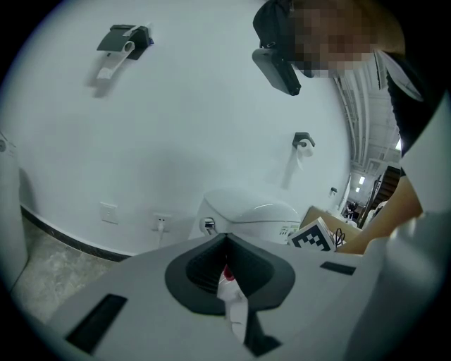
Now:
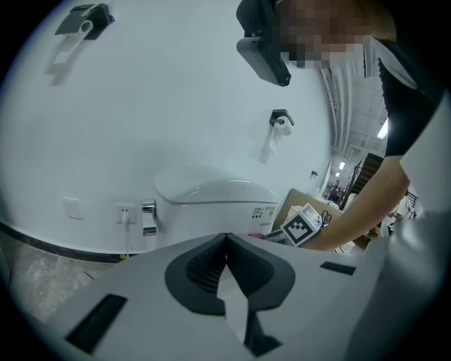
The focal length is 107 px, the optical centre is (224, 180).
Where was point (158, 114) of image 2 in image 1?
[200, 139]
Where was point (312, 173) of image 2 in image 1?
[331, 189]
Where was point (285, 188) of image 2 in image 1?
[305, 206]
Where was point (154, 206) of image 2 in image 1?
[214, 223]
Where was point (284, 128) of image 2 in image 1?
[306, 150]
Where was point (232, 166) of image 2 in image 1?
[258, 186]
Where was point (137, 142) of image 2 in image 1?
[180, 162]
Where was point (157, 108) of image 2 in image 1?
[199, 134]
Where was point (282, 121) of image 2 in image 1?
[305, 144]
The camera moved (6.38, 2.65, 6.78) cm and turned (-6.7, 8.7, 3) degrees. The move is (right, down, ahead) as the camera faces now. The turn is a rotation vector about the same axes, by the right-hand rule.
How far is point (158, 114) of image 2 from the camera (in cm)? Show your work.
In image 1: (200, 139)
Lens distortion: too large to triangulate
Depth ≈ 30.8 cm
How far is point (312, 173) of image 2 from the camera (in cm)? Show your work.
In image 1: (331, 189)
Lens distortion: too large to triangulate
Depth ≈ 170.1 cm
